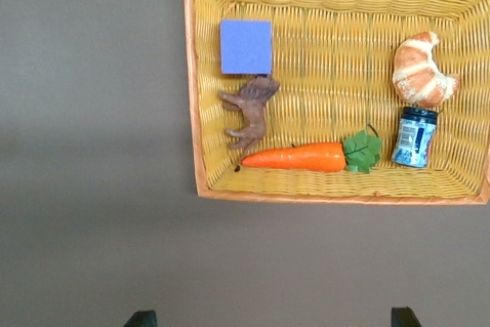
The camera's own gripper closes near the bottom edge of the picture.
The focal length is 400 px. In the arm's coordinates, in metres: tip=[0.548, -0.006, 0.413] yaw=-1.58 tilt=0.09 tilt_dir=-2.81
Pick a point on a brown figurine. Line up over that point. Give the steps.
Brown figurine: pixel (253, 95)
Where the gripper would land: (283, 156)
Error right in the image ≈ -0.037 m
Error up in the image ≈ 0.084 m
Image right, in the arm's axes = (cos(yaw), sin(yaw)) = (cos(-1.58), sin(-1.58)) = (-0.009, -1.000)
Image up, in the arm's axes = (-sin(yaw), cos(yaw)) = (1.000, -0.009)
Move = error right * image right + error up * image up = -0.037 * (-0.009, -1.000) + 0.084 * (1.000, -0.009) = (0.084, 0.036) m
New position = tip + move = (0.548, -0.006) + (0.084, 0.036) = (0.632, 0.030) m
Distance to move = sqrt(0.084^2 + 0.036^2) = 0.091 m
Lined up already (within 0.02 m)? 0.091 >= 0.02, so no
